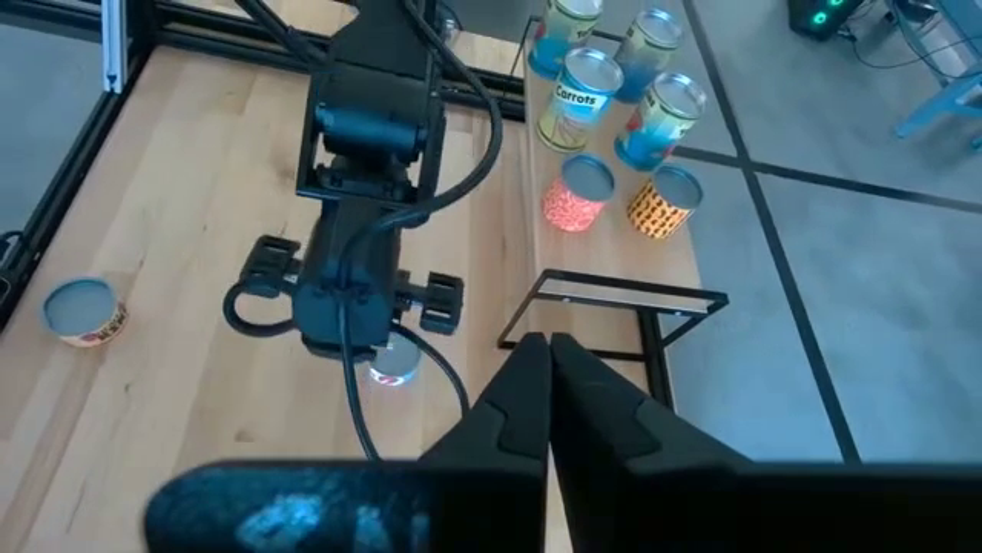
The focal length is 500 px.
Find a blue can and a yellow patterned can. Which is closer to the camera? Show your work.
Blue can: pixel (560, 23), depth ≈ 60.8 cm
Yellow patterned can: pixel (666, 200), depth ≈ 53.3 cm
Comparison: 53.3 < 60.8
Closer: yellow patterned can
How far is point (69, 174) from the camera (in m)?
0.585
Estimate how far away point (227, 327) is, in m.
0.548
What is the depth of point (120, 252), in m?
0.559
